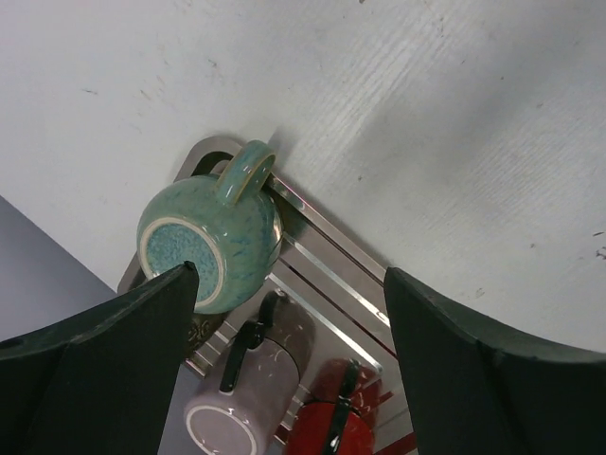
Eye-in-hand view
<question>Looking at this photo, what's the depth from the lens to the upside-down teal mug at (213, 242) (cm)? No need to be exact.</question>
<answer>25 cm</answer>
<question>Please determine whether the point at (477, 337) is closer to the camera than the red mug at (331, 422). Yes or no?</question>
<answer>yes</answer>
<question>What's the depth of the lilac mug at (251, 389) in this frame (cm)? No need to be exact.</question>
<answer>32 cm</answer>
